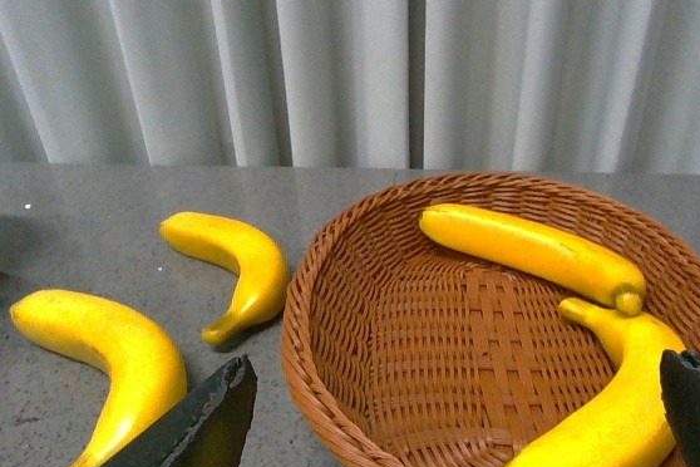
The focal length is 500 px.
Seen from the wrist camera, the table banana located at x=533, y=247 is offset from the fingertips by 92 mm to the right.
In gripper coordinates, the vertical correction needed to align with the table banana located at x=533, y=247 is 116 mm down.
